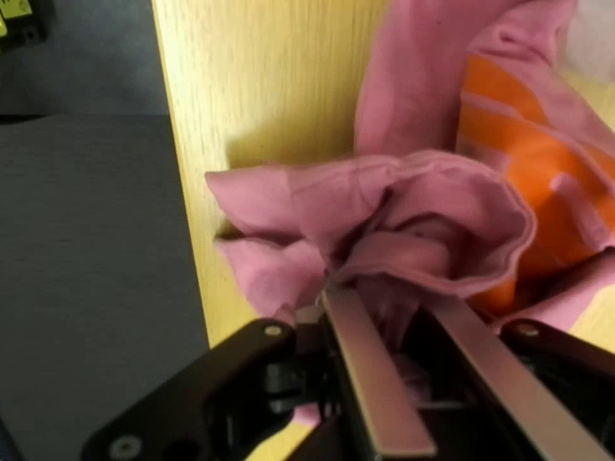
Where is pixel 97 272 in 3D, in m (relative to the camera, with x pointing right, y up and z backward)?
(-0.724, -0.144, -1.580)

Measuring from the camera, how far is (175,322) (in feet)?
5.45

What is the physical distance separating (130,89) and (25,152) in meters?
1.19

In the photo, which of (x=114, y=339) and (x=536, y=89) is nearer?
(x=536, y=89)

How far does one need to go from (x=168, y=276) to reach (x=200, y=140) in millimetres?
1371

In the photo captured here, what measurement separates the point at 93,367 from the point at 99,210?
76.3cm

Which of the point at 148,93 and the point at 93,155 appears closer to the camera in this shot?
the point at 148,93

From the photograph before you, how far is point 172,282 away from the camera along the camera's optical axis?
1.56m

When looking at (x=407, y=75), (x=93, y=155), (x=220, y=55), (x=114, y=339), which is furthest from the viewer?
(x=114, y=339)

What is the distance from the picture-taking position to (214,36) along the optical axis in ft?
0.76

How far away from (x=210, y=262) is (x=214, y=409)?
0.724 feet

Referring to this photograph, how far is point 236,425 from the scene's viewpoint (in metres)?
0.10

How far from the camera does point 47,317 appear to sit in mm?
1728

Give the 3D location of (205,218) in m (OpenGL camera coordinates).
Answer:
(-0.063, 0.007, -0.288)

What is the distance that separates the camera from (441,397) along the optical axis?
126 mm

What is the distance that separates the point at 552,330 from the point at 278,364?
0.07m

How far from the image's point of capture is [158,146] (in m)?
1.33

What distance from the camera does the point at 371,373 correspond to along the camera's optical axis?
95 millimetres

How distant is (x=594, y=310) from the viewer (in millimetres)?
289

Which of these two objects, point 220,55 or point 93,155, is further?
point 93,155

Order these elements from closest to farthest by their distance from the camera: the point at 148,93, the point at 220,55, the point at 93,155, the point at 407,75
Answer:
the point at 407,75 < the point at 220,55 < the point at 148,93 < the point at 93,155

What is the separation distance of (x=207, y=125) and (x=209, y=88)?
0.82 inches

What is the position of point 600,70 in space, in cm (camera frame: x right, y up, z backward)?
(12.6, 6.9, -21.1)
